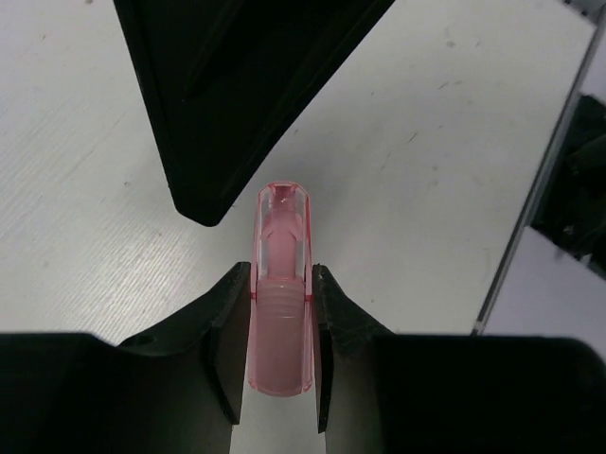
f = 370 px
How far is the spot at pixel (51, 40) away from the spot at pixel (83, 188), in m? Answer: 0.147
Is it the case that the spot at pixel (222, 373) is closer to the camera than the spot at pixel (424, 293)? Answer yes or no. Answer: yes
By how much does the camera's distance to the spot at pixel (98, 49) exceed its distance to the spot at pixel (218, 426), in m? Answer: 0.258
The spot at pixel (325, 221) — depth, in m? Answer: 0.351
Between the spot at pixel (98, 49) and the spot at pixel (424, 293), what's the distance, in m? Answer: 0.384
